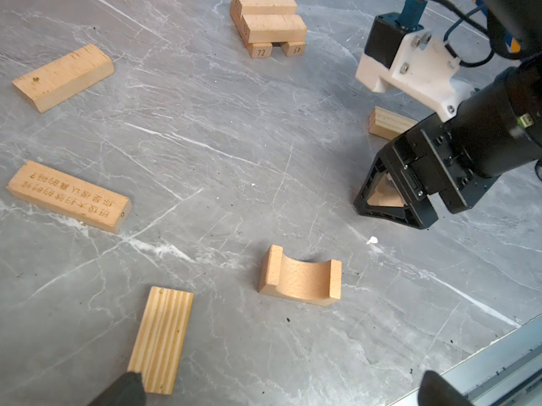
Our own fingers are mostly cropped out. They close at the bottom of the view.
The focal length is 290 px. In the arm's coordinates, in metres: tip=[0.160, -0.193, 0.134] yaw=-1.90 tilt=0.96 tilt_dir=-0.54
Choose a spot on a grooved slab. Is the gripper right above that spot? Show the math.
Grooved slab: pixel (161, 339)
Going straight down, the gripper lands at: (227, 382)
Offset right in the image: about -0.048 m
Offset up in the image: about 0.025 m
Image right, in the arm's axes = (cos(yaw), sin(yaw)) = (cos(-1.90), sin(-1.90)) = (-0.323, -0.946)
Image up, in the arm's axes = (-sin(yaw), cos(yaw)) = (0.946, -0.323)
Move = offset right * image right + offset up * image up = -0.048 * (-0.323, -0.946) + 0.025 * (0.946, -0.323) = (0.039, 0.037) m
New position = tip + move = (0.160, -0.193) + (0.039, 0.037) = (0.199, -0.156) m
Distance to move = sqrt(0.039^2 + 0.037^2) = 0.054 m
Lined up (within 0.02 m)? 0.054 >= 0.02, so no
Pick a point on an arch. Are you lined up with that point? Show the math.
Arch: pixel (300, 277)
Going straight down, the gripper lands at: (227, 382)
Offset right in the image: about 0.052 m
Offset up in the image: about 0.073 m
Image right, in the arm's axes = (cos(yaw), sin(yaw)) = (cos(-1.90), sin(-1.90)) = (-0.323, -0.946)
Image up, in the arm's axes = (-sin(yaw), cos(yaw)) = (0.946, -0.323)
Move = offset right * image right + offset up * image up = 0.052 * (-0.323, -0.946) + 0.073 * (0.946, -0.323) = (0.052, -0.073) m
New position = tip + move = (0.160, -0.193) + (0.052, -0.073) = (0.212, -0.266) m
Distance to move = sqrt(0.052^2 + (-0.073)^2) = 0.090 m
Lined up (within 0.02 m)? 0.090 >= 0.02, so no
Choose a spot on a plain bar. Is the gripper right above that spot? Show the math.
Plain bar: pixel (63, 77)
Going straight down, the gripper lands at: (227, 382)
Offset right in the image: about -0.158 m
Offset up in the image: about 0.219 m
Image right, in the arm's axes = (cos(yaw), sin(yaw)) = (cos(-1.90), sin(-1.90)) = (-0.323, -0.946)
Image up, in the arm's axes = (-sin(yaw), cos(yaw)) = (0.946, -0.323)
Move = offset right * image right + offset up * image up = -0.158 * (-0.323, -0.946) + 0.219 * (0.946, -0.323) = (0.258, 0.079) m
New position = tip + move = (0.160, -0.193) + (0.258, 0.079) = (0.418, -0.114) m
Distance to move = sqrt(0.258^2 + 0.079^2) = 0.270 m
Lined up (within 0.02 m)? 0.270 >= 0.02, so no
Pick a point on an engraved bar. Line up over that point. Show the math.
Engraved bar: pixel (69, 196)
Going straight down, the gripper lands at: (227, 382)
Offset right in the image: about -0.125 m
Offset up in the image: about 0.114 m
Image right, in the arm's axes = (cos(yaw), sin(yaw)) = (cos(-1.90), sin(-1.90)) = (-0.323, -0.946)
Image up, in the arm's axes = (-sin(yaw), cos(yaw)) = (0.946, -0.323)
Move = offset right * image right + offset up * image up = -0.125 * (-0.323, -0.946) + 0.114 * (0.946, -0.323) = (0.148, 0.081) m
New position = tip + move = (0.160, -0.193) + (0.148, 0.081) = (0.308, -0.112) m
Distance to move = sqrt(0.148^2 + 0.081^2) = 0.169 m
Lined up already (within 0.02 m)? 0.169 >= 0.02, so no
